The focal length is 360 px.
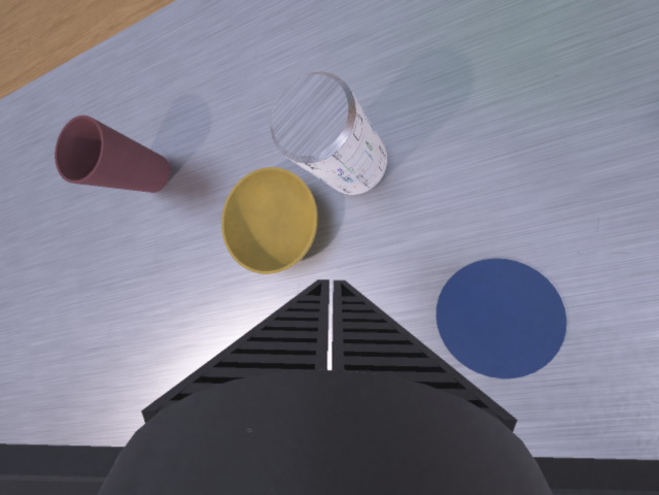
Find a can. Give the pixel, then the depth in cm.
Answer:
[327, 133], 24.7 cm

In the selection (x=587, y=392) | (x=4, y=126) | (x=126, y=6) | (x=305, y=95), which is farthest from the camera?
(x=126, y=6)

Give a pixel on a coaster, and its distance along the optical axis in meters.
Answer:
[500, 318], 0.310 meters

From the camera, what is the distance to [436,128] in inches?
13.48

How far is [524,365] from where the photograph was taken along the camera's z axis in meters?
0.302

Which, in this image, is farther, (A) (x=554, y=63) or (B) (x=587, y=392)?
(A) (x=554, y=63)

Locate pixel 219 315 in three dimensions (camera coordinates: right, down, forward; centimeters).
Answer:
(-12.5, 7.7, 41.2)

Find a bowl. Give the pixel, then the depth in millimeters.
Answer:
[269, 221], 393 millimeters

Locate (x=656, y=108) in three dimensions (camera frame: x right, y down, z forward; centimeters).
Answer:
(25.9, -11.0, 28.5)

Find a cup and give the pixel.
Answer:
[114,159]

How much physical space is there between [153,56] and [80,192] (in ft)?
0.692

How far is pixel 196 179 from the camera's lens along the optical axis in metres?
0.435

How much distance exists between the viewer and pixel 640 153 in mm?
287

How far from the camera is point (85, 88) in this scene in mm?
511

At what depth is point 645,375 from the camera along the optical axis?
27.8 centimetres

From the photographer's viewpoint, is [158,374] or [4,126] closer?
[158,374]

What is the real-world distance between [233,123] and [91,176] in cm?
15.8

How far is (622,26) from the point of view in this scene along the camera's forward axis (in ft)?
0.972

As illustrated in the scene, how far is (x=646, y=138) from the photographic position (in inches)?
11.27

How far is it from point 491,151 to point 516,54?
8.9cm

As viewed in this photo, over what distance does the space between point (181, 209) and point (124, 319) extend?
0.161 m
